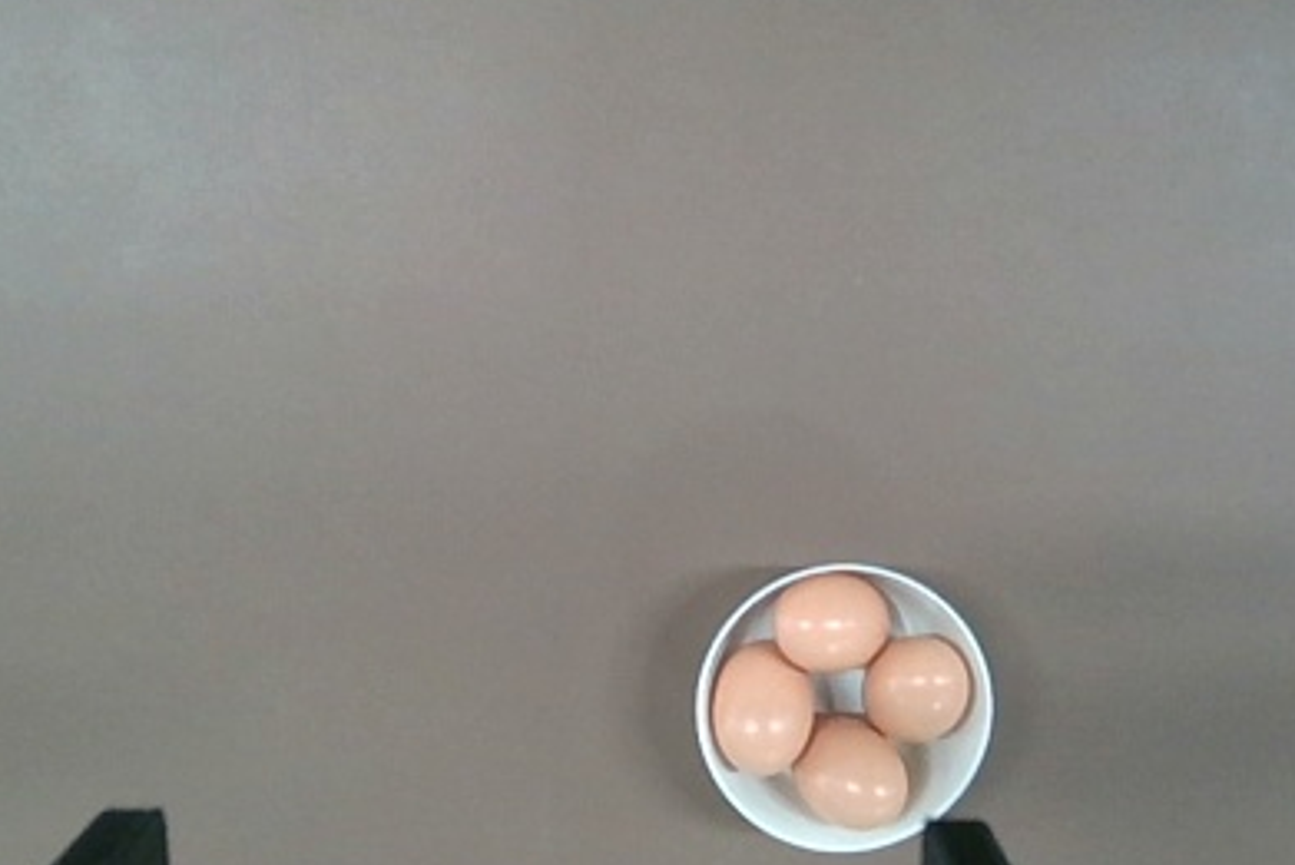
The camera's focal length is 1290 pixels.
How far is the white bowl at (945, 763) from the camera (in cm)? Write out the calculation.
Actual size ≈ 12.0 cm
Edge pixels: (697, 707), (991, 707)
Size in the image = 991 − 697 = 294 px
Distance = focal length × actual size / size in the image = 1290 × 12.0 / 294 = 52.7 cm
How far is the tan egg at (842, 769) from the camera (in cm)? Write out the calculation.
Actual size ≈ 4.4 cm
Edge pixels: (807, 751), (906, 804)
Size in the image = √((906 − 807)² + (804 − 751)²) = 112 px
Distance = focal length × actual size / size in the image = 1290 × 4.4 / 112 = 50.7 cm
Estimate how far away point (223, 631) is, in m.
0.562
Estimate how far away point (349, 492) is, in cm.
55.6
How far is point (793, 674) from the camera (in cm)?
51.6
